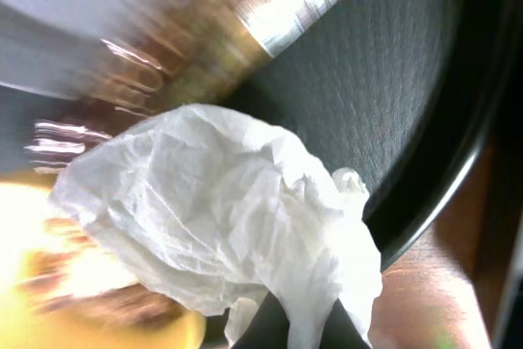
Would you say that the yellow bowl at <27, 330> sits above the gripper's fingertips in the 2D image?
no
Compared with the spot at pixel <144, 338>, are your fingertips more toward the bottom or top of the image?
top
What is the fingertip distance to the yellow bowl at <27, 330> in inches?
6.3 inches
